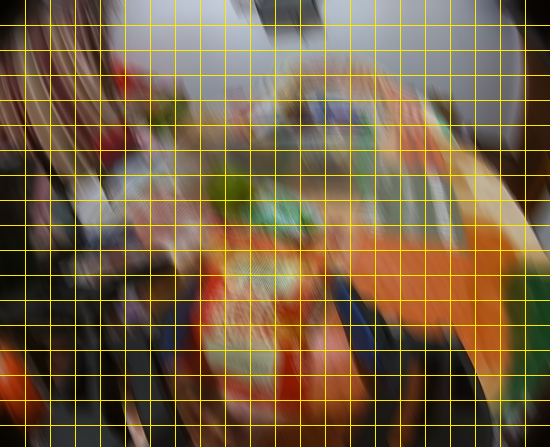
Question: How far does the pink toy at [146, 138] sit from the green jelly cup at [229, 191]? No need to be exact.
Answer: 1070mm

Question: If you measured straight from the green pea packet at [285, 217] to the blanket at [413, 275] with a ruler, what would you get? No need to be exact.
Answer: 108mm

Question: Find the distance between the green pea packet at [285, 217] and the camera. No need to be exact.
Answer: 171mm

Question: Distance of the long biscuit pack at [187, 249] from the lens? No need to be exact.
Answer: 153mm

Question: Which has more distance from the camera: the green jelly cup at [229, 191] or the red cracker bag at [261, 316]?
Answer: the green jelly cup

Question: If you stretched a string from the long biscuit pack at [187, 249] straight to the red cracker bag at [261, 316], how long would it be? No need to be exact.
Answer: 88mm

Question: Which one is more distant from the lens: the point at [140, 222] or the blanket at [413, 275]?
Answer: the point at [140, 222]

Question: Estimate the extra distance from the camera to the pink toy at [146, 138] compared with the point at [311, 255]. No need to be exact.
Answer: 829mm

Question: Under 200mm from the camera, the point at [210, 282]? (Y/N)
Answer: Y

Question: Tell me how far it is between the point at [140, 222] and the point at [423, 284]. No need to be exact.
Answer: 331mm

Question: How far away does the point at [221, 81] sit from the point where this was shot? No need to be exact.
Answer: 1435mm

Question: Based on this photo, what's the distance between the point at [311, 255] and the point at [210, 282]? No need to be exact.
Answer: 56mm

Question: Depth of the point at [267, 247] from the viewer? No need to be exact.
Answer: 124mm

